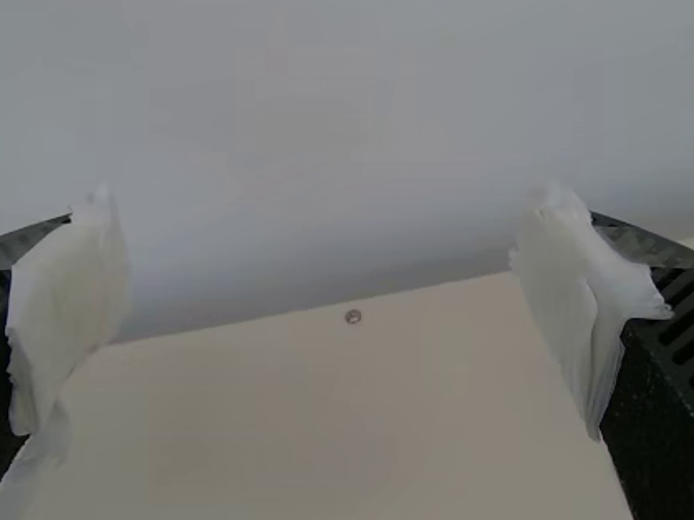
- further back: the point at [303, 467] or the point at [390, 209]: point at [390, 209]
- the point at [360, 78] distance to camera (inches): 18.7
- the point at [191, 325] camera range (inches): 24.8
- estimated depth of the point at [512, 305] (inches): 20.2
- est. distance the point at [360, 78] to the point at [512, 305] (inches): 8.3
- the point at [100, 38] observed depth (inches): 18.0
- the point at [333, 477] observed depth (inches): 17.5
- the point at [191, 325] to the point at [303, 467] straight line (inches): 9.0
